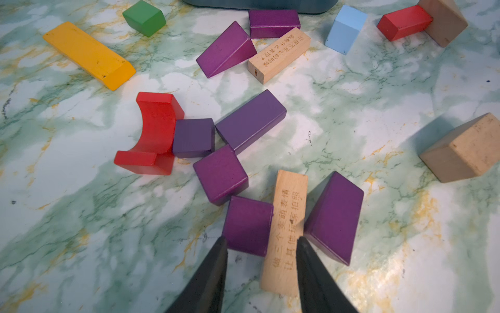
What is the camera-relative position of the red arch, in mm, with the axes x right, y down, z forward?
-87, -13, 147

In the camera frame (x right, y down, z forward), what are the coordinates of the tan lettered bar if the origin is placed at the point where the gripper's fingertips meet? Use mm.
20, 6, 30

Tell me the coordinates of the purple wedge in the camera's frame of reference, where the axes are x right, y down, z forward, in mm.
55, 48, 127

